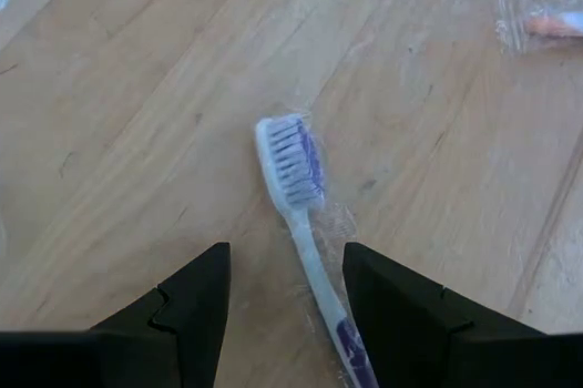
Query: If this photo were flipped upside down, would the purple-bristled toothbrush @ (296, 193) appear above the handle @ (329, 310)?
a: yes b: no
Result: b
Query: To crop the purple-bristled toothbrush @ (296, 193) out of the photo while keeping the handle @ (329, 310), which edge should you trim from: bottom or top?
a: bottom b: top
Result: b
